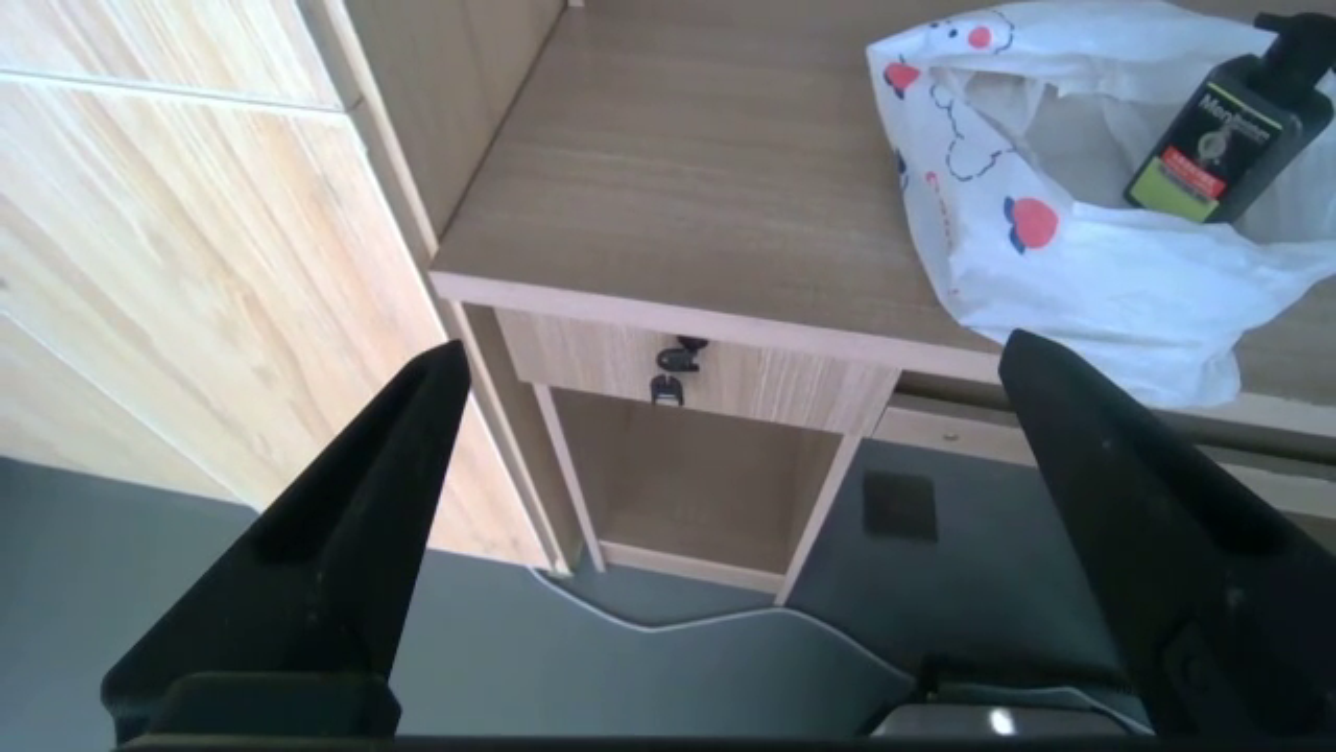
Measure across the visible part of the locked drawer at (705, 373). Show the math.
True size ≈ 28.6 cm
Opposite edges: (507, 341), (886, 403)
Size in the image = √((886 − 507)² + (403 − 341)²) = 384 px
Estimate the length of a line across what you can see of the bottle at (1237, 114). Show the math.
True size ≈ 6.5 cm
Opposite edges: (1202, 84), (1289, 159)
Size in the image = √((1289 − 1202)² + (159 − 84)²) = 115 px
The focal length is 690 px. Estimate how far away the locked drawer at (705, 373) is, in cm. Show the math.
Distance = focal length × true size / size in the image = 690 × 28.6 / 384 = 51.4 cm
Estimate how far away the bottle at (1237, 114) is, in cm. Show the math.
Distance = focal length × true size / size in the image = 690 × 6.5 / 115 = 39.0 cm
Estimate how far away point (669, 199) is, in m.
0.479
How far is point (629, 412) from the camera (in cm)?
103.0
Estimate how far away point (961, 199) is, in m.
0.374
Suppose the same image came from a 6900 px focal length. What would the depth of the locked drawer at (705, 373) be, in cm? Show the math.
Distance = focal length × true size / size in the image = 6900 × 28.6 / 384 = 513.9 cm
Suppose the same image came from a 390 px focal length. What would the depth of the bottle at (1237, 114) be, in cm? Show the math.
Distance = focal length × true size / size in the image = 390 × 6.5 / 115 = 22.0 cm
